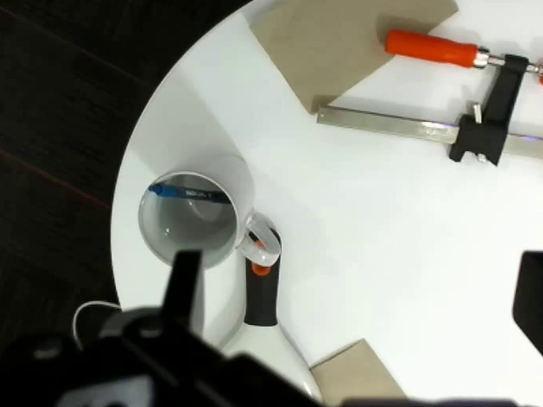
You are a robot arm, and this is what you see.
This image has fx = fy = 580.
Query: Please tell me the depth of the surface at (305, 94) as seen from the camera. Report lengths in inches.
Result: 22.2 in
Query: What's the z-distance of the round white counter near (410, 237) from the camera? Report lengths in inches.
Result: 23.5 in
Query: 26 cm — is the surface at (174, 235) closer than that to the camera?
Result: No
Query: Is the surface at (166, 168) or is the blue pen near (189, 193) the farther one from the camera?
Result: The surface at (166, 168)
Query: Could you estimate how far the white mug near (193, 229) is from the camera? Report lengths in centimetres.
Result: 55.5 cm
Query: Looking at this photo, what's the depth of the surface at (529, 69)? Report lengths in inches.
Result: 20.7 in
